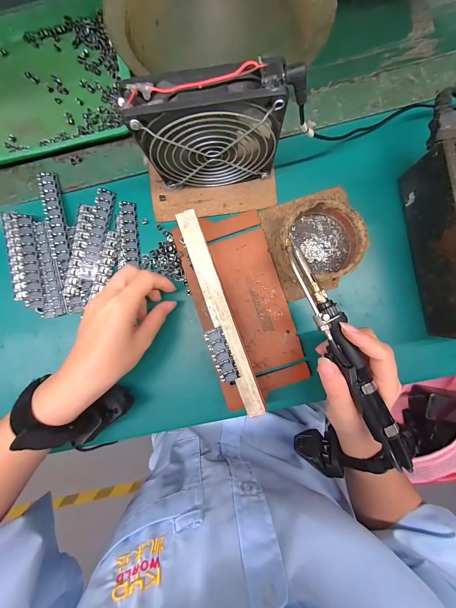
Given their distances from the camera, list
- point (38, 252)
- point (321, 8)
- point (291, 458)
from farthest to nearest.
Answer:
point (291, 458), point (38, 252), point (321, 8)

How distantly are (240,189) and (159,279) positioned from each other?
14.4 centimetres

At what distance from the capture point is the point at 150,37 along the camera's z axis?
0.232 metres

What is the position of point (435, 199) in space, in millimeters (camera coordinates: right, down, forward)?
(193, -98, 236)

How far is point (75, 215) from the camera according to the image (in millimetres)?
299

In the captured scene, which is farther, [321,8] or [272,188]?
[272,188]

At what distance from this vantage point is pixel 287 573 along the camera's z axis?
0.589 feet

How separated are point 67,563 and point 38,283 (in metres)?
0.279

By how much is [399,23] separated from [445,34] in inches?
2.10

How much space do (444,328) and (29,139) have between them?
0.525m

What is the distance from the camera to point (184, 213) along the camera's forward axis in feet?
0.853

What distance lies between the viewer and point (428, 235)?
0.251 m

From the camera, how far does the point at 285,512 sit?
22.2cm

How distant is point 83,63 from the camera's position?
12.01 inches

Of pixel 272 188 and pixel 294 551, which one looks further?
pixel 272 188

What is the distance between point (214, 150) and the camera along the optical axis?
228mm

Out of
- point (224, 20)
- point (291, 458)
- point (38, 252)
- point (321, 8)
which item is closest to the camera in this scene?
point (321, 8)

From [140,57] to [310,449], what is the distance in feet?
1.400

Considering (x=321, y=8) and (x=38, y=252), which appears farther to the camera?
(x=38, y=252)

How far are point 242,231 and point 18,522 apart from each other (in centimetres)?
34.7

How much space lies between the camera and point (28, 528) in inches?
8.61

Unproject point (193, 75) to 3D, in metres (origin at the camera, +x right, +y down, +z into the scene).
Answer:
(-0.024, -0.157, 0.174)

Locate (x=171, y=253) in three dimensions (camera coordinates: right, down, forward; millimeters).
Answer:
(-64, -57, 288)
